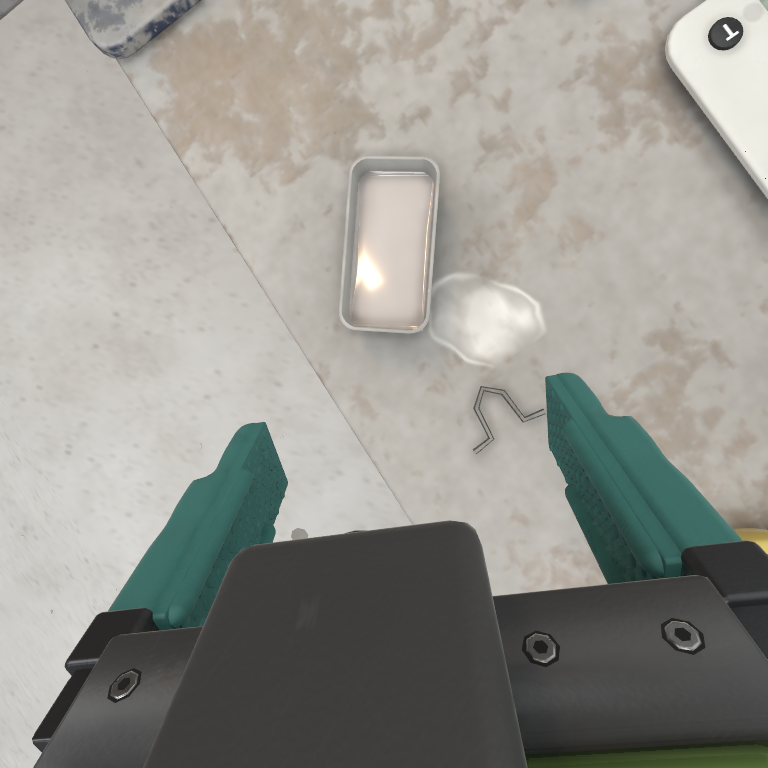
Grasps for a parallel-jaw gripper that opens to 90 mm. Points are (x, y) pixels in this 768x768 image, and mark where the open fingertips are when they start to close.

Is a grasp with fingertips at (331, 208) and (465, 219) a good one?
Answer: Yes

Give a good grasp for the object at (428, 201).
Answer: [[337, 256], [452, 260]]

